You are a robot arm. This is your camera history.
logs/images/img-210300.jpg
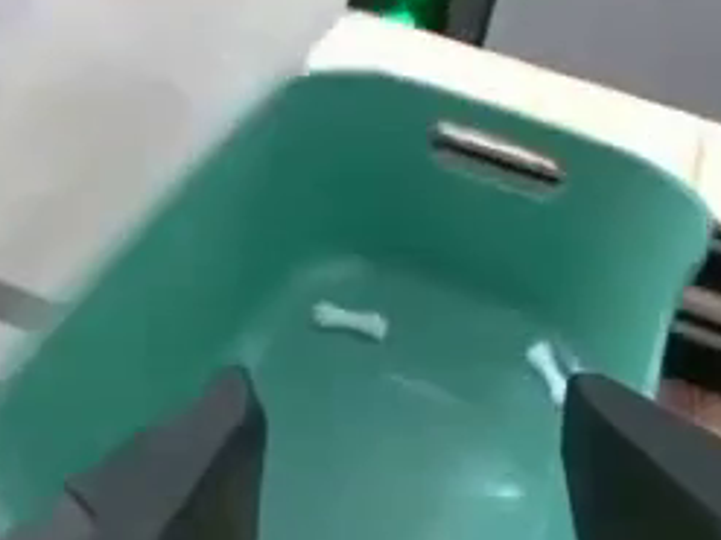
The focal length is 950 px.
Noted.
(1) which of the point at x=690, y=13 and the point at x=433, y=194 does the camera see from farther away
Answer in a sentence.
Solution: It's the point at x=690, y=13.
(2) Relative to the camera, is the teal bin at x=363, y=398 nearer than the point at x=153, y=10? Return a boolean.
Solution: True
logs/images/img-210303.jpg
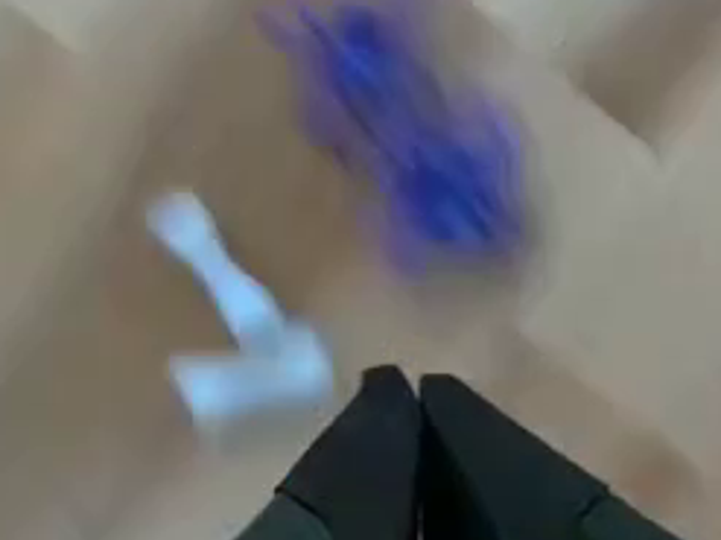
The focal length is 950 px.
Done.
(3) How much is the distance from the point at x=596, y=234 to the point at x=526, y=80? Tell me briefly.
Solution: 30 mm
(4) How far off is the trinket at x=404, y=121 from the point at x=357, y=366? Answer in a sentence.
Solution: It's about 43 mm.
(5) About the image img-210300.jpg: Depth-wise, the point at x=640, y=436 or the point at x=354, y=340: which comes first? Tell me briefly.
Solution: the point at x=640, y=436
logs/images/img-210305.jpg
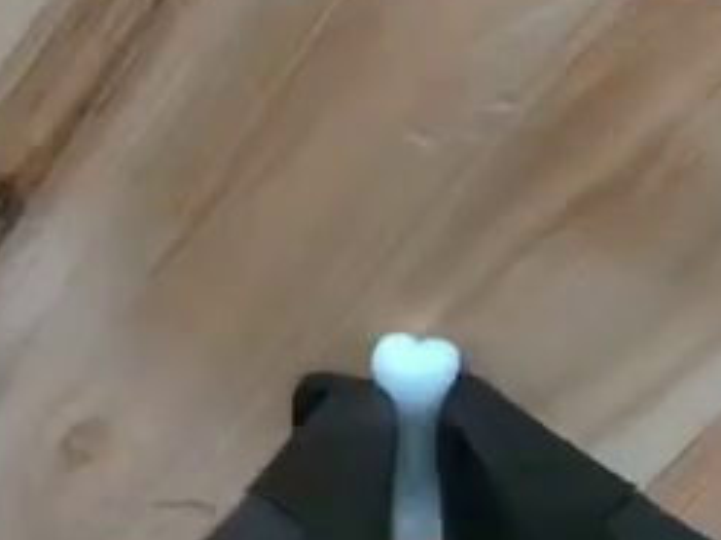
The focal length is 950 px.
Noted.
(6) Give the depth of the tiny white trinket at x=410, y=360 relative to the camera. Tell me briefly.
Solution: Roughly 98 mm from the viewpoint.
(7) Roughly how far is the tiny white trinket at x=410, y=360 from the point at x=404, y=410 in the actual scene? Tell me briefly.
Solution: About 5 mm.
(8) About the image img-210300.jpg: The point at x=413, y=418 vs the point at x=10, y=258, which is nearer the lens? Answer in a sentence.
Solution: The closer one is the point at x=413, y=418.
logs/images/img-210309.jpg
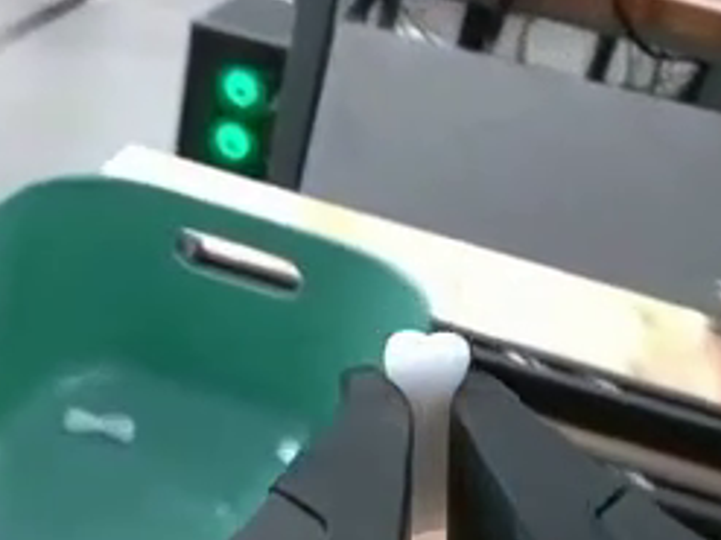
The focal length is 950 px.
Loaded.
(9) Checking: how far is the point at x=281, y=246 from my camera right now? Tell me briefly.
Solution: Depth: 331 mm.
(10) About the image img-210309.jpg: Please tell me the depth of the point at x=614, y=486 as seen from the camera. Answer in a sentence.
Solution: I'd say 76 mm.
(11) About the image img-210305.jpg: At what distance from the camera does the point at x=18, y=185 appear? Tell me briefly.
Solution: About 87 mm from the camera.
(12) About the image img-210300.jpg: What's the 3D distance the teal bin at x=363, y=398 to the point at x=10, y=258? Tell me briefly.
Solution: 1330 mm
